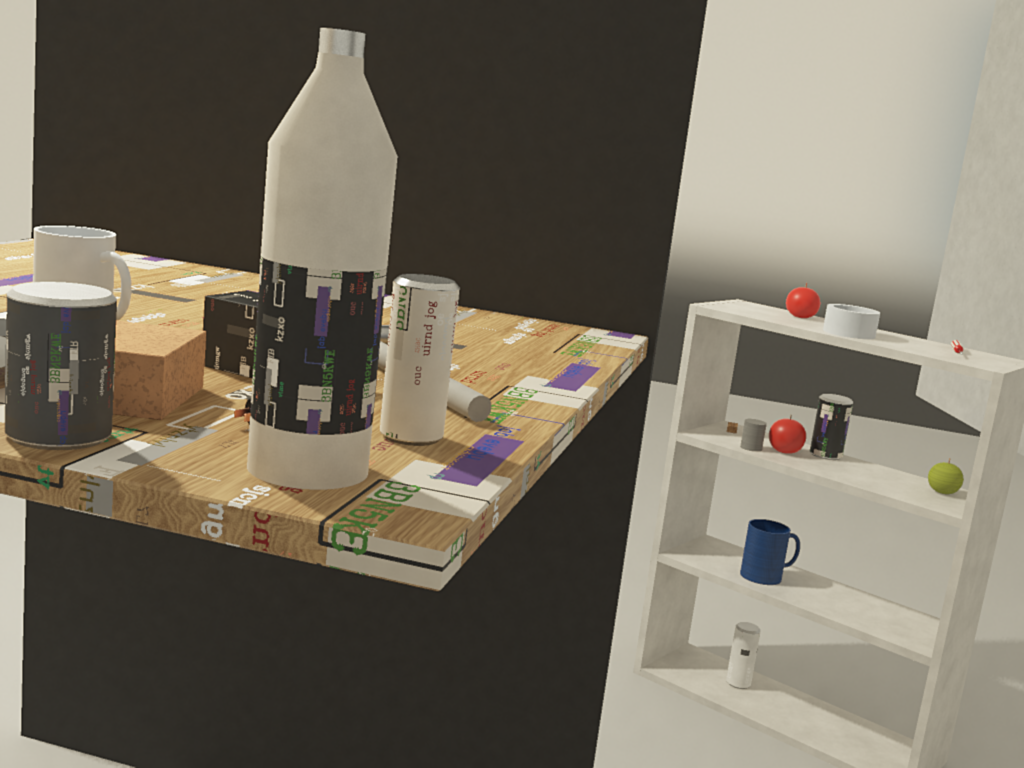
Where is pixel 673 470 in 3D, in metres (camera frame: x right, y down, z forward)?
(0.336, 0.180, 2.368)

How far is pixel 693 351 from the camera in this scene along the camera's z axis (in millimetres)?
2315

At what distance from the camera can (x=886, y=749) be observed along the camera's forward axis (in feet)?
7.374

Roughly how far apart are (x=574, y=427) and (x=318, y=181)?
0.440m

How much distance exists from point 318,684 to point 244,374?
866mm

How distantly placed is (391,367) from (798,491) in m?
3.241

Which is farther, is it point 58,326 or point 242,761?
point 242,761

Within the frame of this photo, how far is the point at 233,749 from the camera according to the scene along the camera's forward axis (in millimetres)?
1865

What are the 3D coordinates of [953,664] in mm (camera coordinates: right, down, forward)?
(822, 522, 2119)

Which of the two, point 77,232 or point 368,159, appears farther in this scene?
point 77,232

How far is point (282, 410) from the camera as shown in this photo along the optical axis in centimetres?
78.5

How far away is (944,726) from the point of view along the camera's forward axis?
7.143ft

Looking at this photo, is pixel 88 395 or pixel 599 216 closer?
pixel 88 395

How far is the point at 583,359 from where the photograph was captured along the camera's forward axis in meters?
1.353

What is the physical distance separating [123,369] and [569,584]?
35.43 inches

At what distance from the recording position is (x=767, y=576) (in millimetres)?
2297

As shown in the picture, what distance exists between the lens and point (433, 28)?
155.2 cm
